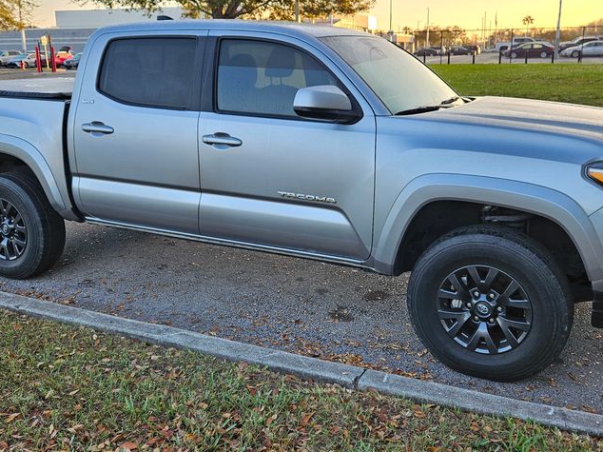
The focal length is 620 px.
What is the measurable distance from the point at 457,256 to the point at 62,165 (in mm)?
2847

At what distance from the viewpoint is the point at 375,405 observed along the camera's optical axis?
3.01 m

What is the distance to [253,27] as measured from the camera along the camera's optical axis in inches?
155

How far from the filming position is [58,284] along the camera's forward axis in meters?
4.74

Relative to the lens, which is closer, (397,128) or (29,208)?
(397,128)

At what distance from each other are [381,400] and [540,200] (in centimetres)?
124

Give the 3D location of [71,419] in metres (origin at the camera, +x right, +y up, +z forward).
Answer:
(-1.06, -0.88, 2.93)

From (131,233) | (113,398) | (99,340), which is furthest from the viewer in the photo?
(131,233)

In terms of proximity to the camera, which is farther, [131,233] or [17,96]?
[131,233]

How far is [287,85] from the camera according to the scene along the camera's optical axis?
12.4ft

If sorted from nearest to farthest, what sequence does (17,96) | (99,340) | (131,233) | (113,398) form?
(113,398)
(99,340)
(17,96)
(131,233)

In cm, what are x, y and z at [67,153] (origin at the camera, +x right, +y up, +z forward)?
(-167, 52, 441)

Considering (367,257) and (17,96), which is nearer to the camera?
(367,257)

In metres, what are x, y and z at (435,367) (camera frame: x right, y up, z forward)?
(0.75, -0.79, 3.51)

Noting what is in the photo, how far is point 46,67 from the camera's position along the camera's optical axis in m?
46.2

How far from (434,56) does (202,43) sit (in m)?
47.2

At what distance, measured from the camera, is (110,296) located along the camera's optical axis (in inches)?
179

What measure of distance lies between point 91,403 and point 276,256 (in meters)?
2.51

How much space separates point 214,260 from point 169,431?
252cm

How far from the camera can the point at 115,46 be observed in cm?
436

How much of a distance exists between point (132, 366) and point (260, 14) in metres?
28.0

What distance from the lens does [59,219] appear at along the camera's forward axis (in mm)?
4784

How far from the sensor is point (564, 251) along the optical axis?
3397mm
